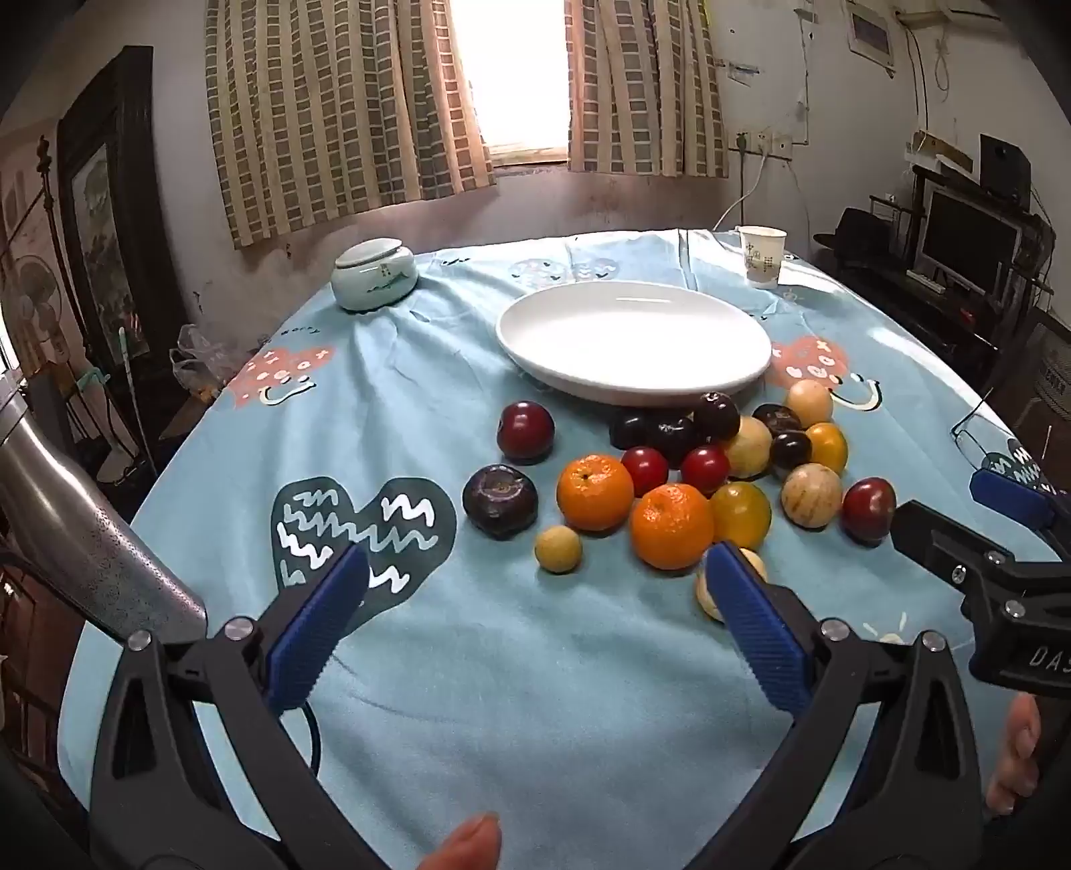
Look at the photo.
Operator: What gripper opening do I need for the small yellow fruit located at (559, 548)? Round it. Tell me briefly.
Robot: The small yellow fruit located at (559, 548): about 1 inch.
Operator: how far between the white oval plate located at (615, 342) and the small yellow fruit located at (559, 548)
Round it. Tell me briefly.
Robot: Estimated: 10 inches.
Operator: i need the depth for the small yellow fruit located at (559, 548)
Round it. Tell me briefly.
Robot: Approximately 8 inches.
